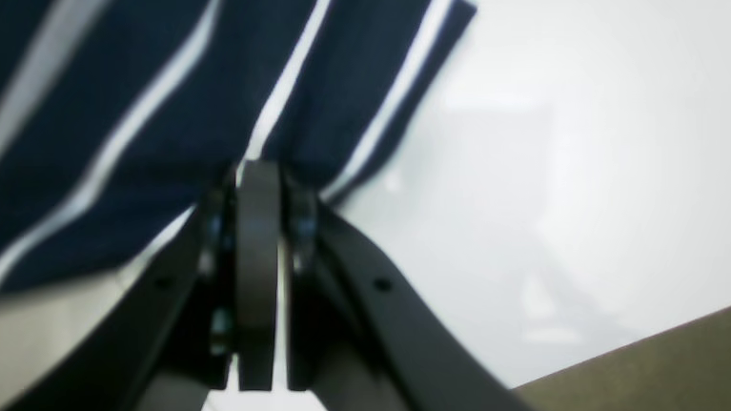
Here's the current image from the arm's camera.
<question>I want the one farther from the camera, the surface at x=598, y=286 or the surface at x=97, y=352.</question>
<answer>the surface at x=598, y=286</answer>
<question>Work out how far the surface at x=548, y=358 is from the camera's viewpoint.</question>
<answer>approximately 191 millimeters</answer>
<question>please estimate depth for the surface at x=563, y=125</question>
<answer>approximately 169 millimeters</answer>
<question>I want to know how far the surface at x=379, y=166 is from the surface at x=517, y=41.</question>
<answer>approximately 51 millimeters</answer>
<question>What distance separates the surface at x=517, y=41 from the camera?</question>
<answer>approximately 161 millimeters</answer>
